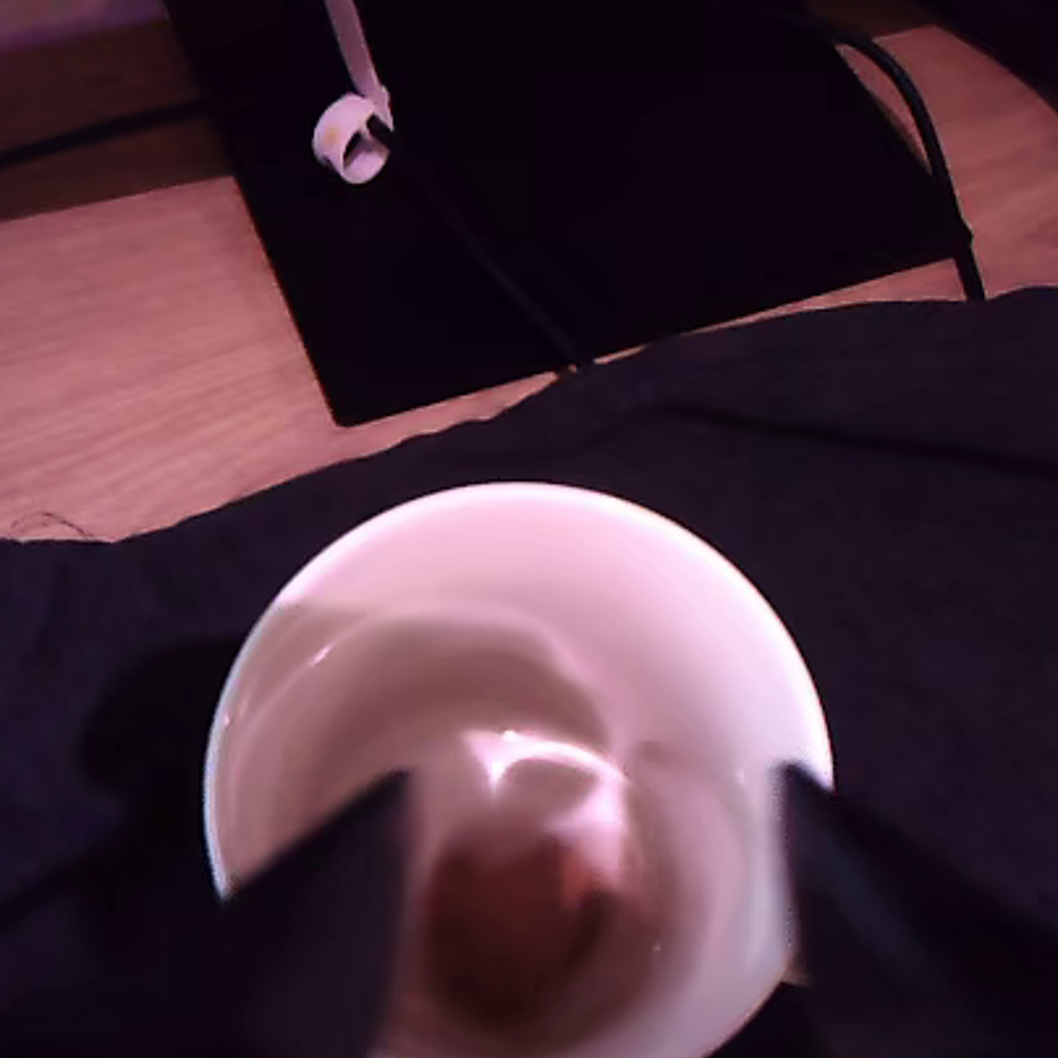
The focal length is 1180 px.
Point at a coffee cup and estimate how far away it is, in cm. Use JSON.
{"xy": [485, 614], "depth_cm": 18.8}
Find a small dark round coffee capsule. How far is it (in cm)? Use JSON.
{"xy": [511, 910], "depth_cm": 19.8}
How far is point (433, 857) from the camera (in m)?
0.202
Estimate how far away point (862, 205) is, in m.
0.320
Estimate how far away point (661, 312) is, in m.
0.293
